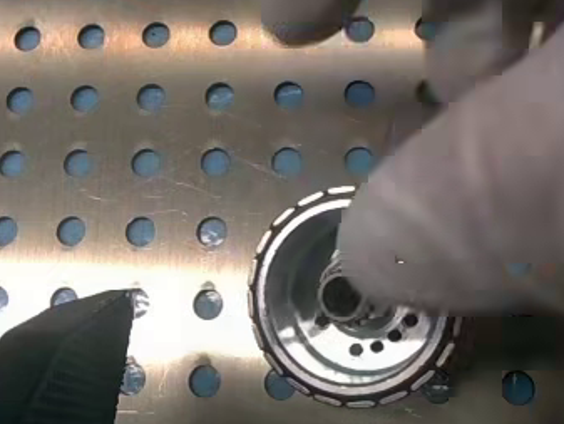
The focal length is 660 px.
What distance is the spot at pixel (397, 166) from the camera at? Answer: 0.075 meters
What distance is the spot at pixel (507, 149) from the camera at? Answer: 0.062 meters
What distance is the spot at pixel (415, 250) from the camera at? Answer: 0.073 meters
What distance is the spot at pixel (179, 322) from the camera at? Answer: 0.165 meters
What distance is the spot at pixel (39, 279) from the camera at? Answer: 0.171 meters
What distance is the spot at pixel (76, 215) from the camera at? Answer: 0.176 meters
